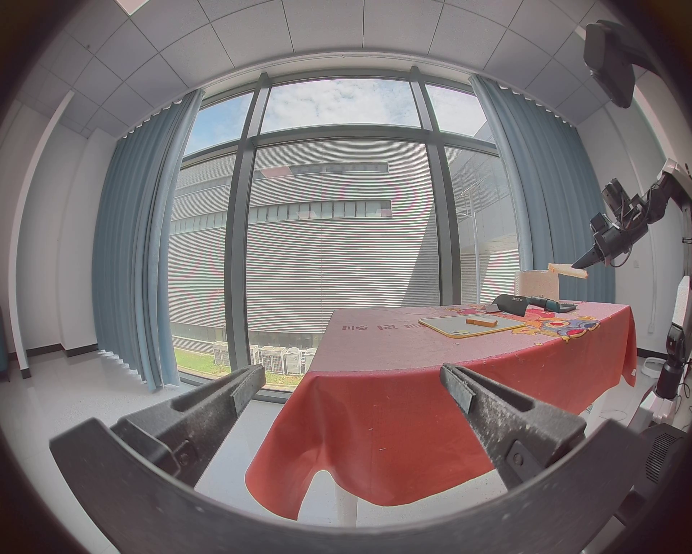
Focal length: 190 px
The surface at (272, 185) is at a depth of 1.27 metres.
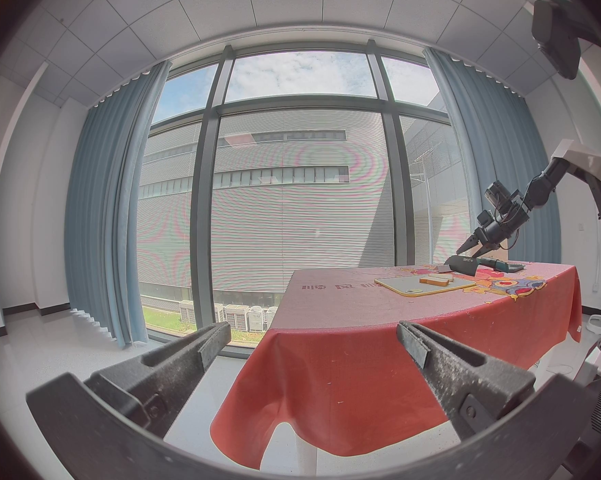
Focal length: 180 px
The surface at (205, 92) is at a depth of 1.21 metres.
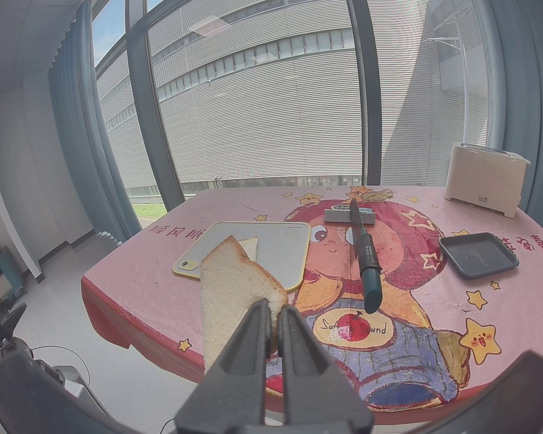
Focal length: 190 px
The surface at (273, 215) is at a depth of 0.50 metres.
